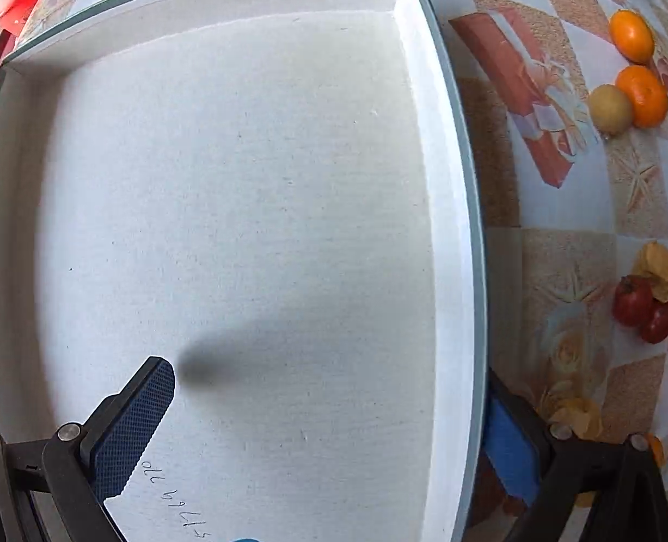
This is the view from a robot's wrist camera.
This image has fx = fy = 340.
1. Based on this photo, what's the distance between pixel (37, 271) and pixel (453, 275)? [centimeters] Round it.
19 centimeters
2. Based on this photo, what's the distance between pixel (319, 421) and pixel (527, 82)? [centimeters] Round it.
18 centimeters
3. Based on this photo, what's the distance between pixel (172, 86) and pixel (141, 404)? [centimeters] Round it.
13 centimeters
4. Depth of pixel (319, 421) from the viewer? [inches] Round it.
5 inches
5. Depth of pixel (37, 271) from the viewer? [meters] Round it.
0.12 meters
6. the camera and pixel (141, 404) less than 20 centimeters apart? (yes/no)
yes
